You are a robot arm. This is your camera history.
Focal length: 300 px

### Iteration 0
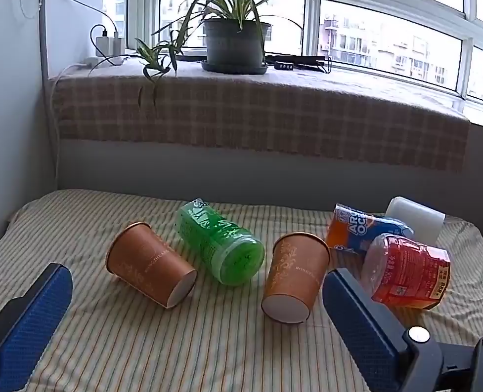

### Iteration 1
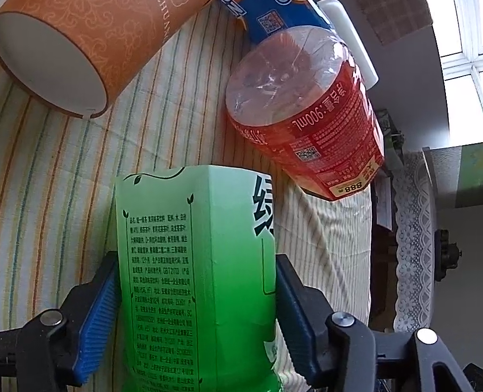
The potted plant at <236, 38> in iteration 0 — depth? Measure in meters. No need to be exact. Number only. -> 0.56
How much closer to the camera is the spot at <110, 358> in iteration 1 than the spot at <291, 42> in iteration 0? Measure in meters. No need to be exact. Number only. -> 1.08
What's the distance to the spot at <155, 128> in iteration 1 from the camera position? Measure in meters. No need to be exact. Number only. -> 0.14
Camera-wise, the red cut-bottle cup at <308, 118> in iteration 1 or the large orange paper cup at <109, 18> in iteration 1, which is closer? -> large orange paper cup
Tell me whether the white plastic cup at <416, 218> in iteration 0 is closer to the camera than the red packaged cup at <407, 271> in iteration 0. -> no
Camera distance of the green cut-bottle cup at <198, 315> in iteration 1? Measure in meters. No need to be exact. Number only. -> 0.09
